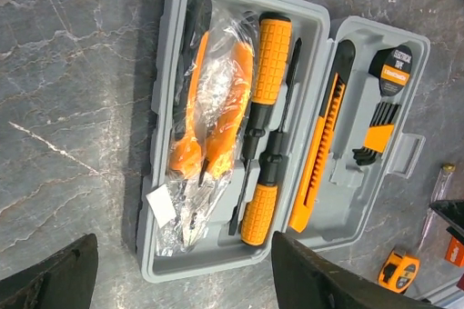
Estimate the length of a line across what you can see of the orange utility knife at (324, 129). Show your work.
Physical size ≈ 15.7 cm
Edges: (296, 231), (349, 41)
Size in pixels = √((349 - 296)² + (231 - 41)²) = 197 px
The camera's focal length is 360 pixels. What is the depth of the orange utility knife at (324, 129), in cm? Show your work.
Distance = focal length · physical size / size in pixels = 360 · 15.7 / 197 = 28.7 cm
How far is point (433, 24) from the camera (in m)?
0.330
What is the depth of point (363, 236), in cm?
42.5
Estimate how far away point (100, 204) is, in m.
0.241
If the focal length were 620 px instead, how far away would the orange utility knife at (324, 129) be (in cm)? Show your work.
Distance = focal length · physical size / size in pixels = 620 · 15.7 / 197 = 49.4 cm
